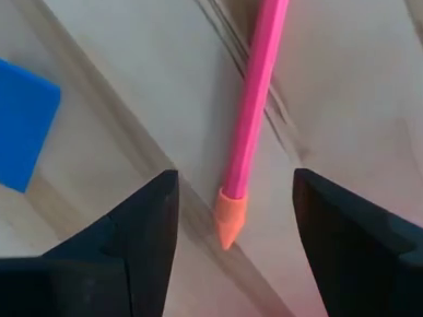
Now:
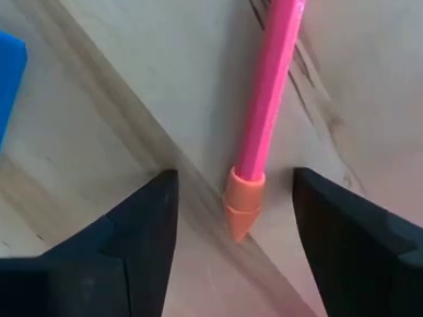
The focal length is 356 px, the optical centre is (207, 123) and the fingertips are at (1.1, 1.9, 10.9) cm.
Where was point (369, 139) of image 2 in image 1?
[333, 165]
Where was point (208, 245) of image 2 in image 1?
[201, 252]
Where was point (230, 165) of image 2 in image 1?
[219, 185]
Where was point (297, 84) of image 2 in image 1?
[273, 121]
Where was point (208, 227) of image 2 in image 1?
[201, 236]
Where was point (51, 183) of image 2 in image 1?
[74, 198]
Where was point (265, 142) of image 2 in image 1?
[247, 164]
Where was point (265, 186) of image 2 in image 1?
[247, 204]
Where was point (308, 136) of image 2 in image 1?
[283, 162]
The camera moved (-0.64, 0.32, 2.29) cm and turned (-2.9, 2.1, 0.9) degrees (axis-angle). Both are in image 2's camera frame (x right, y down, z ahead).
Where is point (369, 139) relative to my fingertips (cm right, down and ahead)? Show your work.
Same point in image 1: (333, 165)
Lens distortion: small
Without the rotation = (333, 165) rotated by (2.9, -2.1, -0.9) degrees = (318, 145)
Shift in x = 318 - 369 = -51 px
Pixels from centre = 318 - 207 = 111 px
Depth = (focal length * move right - pixels from centre * move ahead) / shift = (356 * (-0.64) - 111 * 2.29) / (-51) = (-227.84 - 254.19) / (-51) = -482.03 / (-51) = 9.5 cm
Right of the camera = (x - centre x) * depth / focal length = (369 - 207) * 9.5 / 356 = 4.3 cm
Down from the camera = (y - centre y) * depth / focal length = (139 - 123) * 9.5 / 356 = 0.4 cm
From the fingertips = (right, down, depth) - fingertips = (4.3, 0.4, 9.5) - (1.1, 1.9, 10.9) = (3.2, -1.5, -1.4) cm
Would the fingertips close on that exact spot? no
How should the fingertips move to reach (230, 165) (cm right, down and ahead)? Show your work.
Same point in image 1: (219, 185)
Lens distortion: small
Without the rotation = (219, 185) rotated by (2.9, -2.1, -0.9) degrees = (207, 166)
Shift in x = 207 - 230 = -23 px
Pixels from centre = 207 - 207 = 0 px
Depth = (focal length * move right - pixels from centre * move ahead) / shift = (356 * (-0.64) - 0 * 2.29) / (-23) = (-227.84 - 0) / (-23) = -227.84 / (-23) = 9.9 cm
Right of the camera = (x - centre x) * depth / focal length = (230 - 207) * 9.9 / 356 = 0.6 cm
Down from the camera = (y - centre y) * depth / focal length = (165 - 123) * 9.9 / 356 = 1.2 cm
From the fingertips = (right, down, depth) - fingertips = (0.6, 1.2, 9.9) - (1.1, 1.9, 10.9) = (-0.5, -0.7, -1.0) cm
Would the fingertips close on that exact spot? yes
